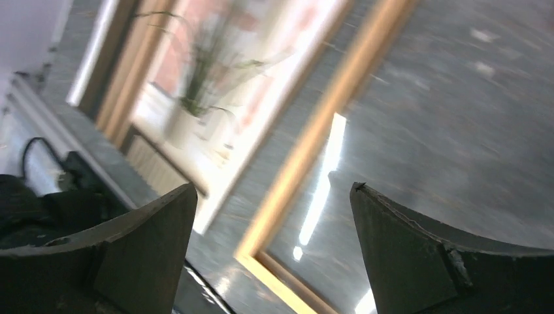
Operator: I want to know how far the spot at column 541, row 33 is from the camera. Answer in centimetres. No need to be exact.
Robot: 20 cm
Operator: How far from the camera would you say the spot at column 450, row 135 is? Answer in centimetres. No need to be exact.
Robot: 22 cm
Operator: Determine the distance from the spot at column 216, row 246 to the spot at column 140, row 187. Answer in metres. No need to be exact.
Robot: 0.14 m
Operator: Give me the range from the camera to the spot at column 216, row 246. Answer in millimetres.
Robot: 325 mm
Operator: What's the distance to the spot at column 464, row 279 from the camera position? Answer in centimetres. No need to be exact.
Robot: 6 cm
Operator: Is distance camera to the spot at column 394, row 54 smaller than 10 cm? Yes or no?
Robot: no
